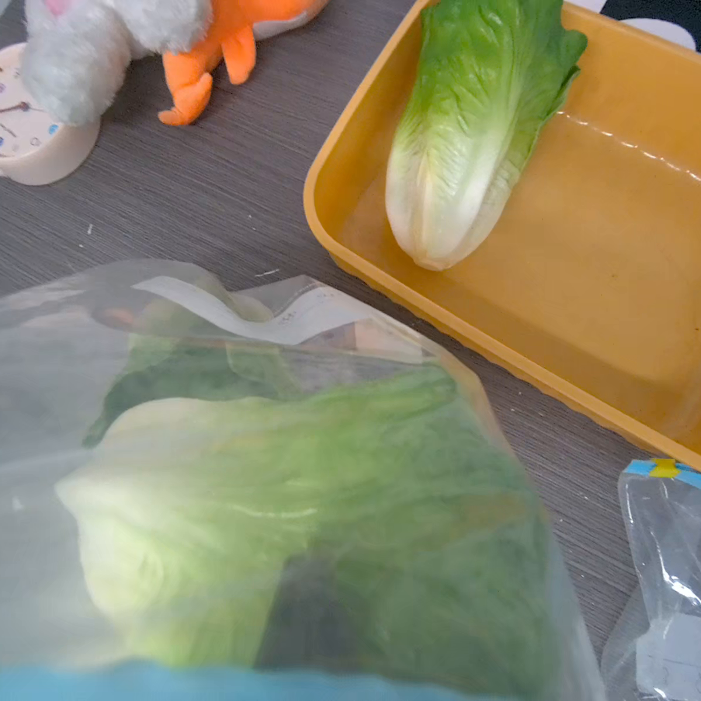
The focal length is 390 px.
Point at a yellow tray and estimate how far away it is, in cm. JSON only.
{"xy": [688, 375], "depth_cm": 29.3}
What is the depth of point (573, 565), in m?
0.29
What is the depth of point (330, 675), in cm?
6.1
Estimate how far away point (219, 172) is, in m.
0.38
